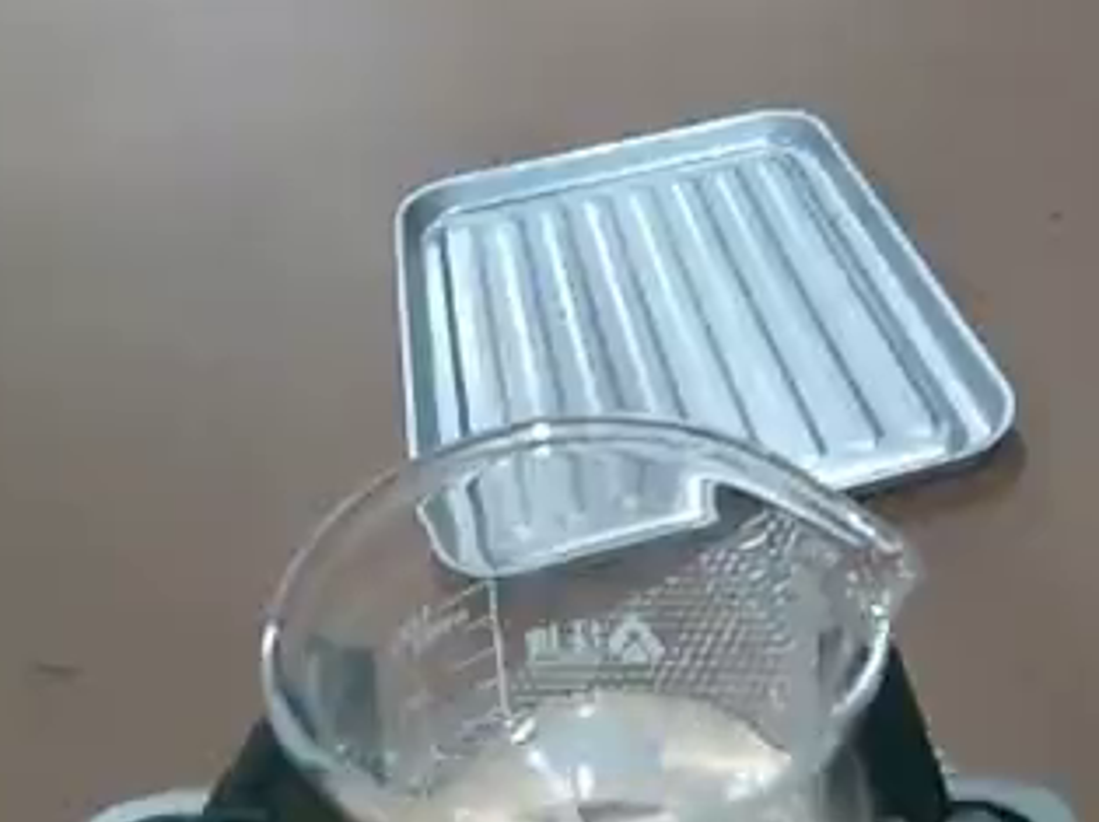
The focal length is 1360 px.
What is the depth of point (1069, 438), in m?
0.440
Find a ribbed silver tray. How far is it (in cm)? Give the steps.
Pixel: (715, 274)
Opposite edges: (404, 322), (946, 295)
Apparent span = sqrt((946 - 404)^2 + (322 - 295)^2) = 543 px
Actual span ≈ 21.0 cm
Distance from the camera = focal length * actual span / apparent span = 1360 * 21.0 / 543 = 52.6 cm
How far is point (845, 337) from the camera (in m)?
0.489
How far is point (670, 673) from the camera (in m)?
0.174
